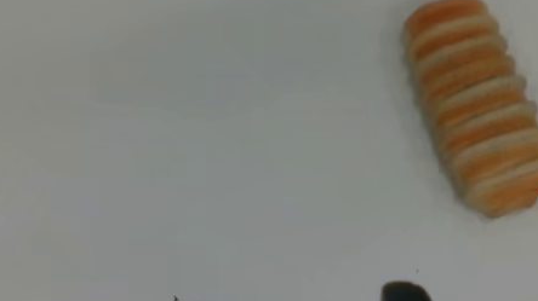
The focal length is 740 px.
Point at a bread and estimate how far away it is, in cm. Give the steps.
Location: (490, 137)
Opposite edges: (433, 3), (521, 208)
Size in the image = sqrt((521 - 433)^2 + (208 - 3)^2) = 223 px
Physical size ≈ 14.7 cm
Depth = focal length * physical size / size in the image = 740 * 14.7 / 223 = 48.8 cm
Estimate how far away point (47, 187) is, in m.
0.509
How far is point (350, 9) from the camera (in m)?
0.537
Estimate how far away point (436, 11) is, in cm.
49.2
